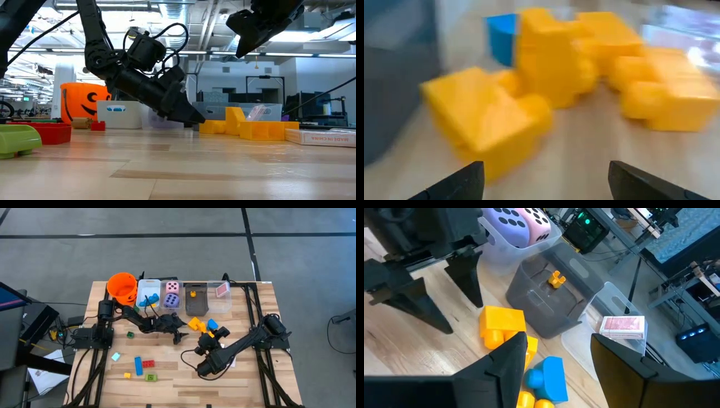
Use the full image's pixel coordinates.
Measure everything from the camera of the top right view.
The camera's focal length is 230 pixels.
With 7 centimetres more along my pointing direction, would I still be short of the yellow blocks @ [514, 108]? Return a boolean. false
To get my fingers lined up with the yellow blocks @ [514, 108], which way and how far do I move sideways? 1.8 centimetres to the left or so.
